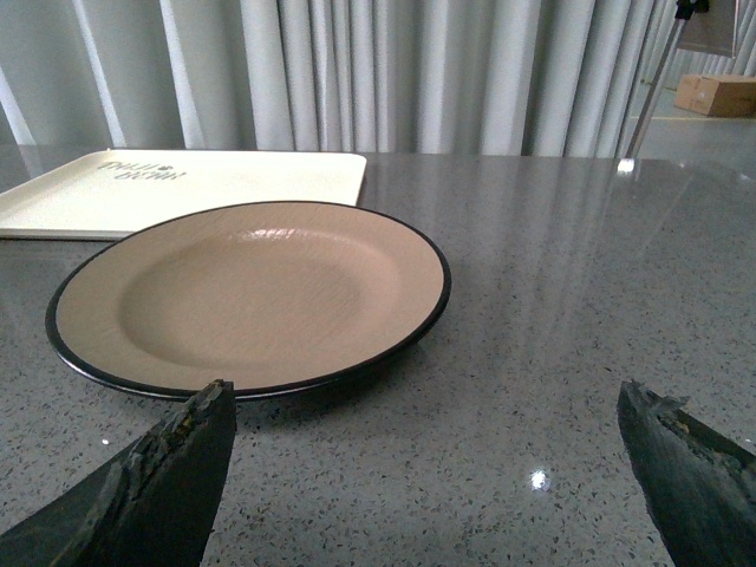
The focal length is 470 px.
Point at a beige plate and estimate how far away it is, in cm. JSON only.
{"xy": [249, 297], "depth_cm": 31.3}
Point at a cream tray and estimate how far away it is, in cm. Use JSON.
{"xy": [178, 190], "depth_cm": 54.9}
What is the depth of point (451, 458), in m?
0.220
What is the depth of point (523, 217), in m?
0.490
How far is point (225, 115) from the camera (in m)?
0.697
